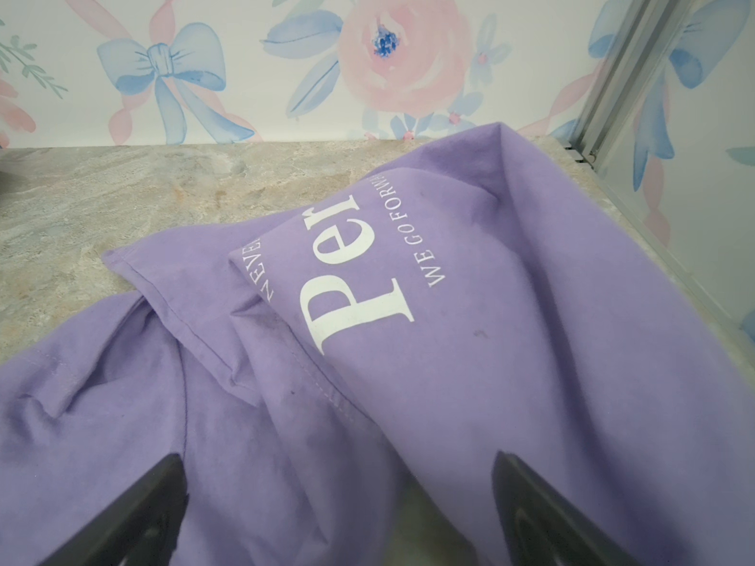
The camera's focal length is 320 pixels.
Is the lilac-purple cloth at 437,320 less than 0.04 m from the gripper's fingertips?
No.

